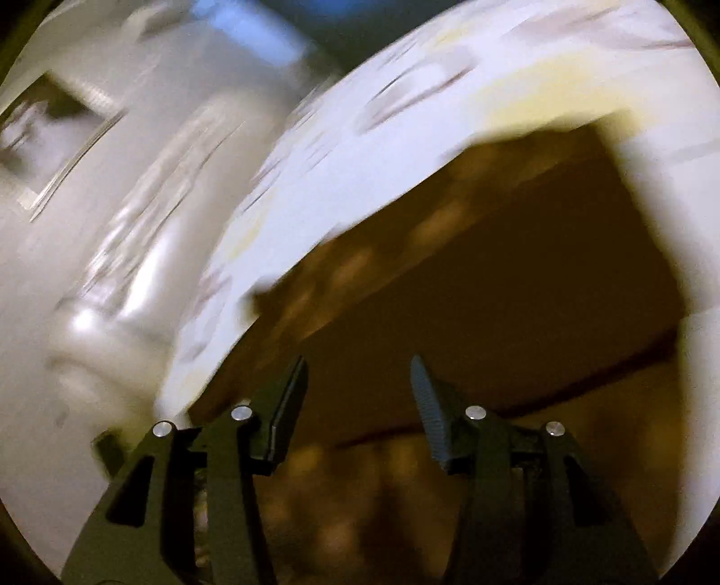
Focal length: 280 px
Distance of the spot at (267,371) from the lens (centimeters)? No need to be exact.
The spot at (267,371) sits about 31 centimeters away.
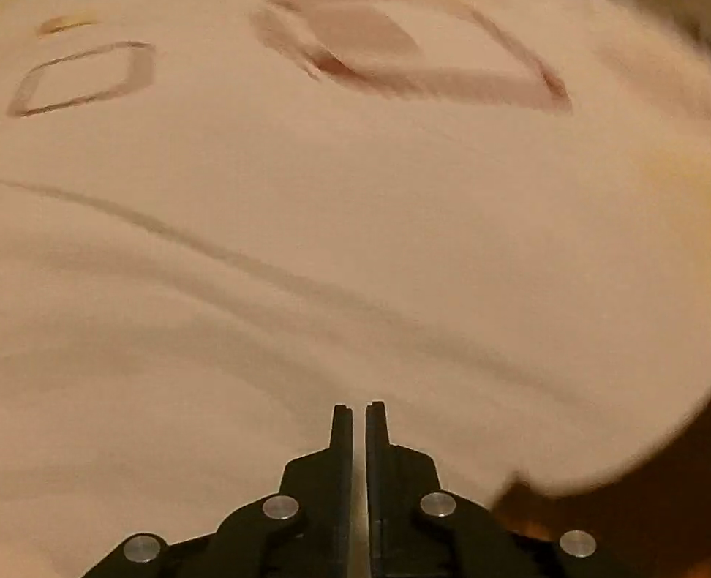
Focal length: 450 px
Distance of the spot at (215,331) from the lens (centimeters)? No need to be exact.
The spot at (215,331) sits about 15 centimeters away.
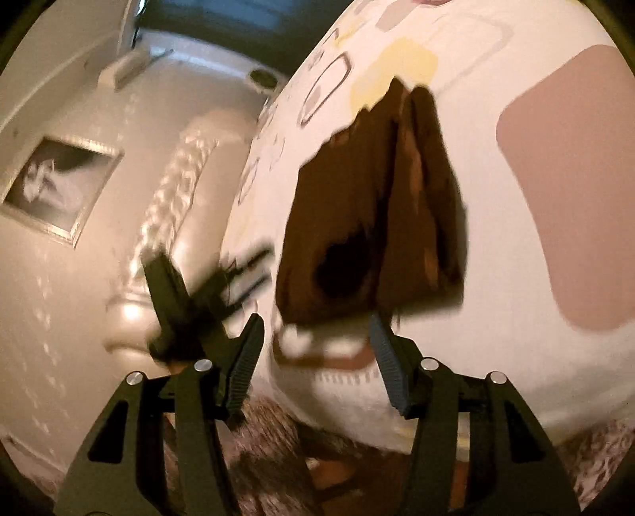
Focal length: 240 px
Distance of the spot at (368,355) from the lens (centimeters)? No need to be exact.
The spot at (368,355) sits about 19 centimeters away.
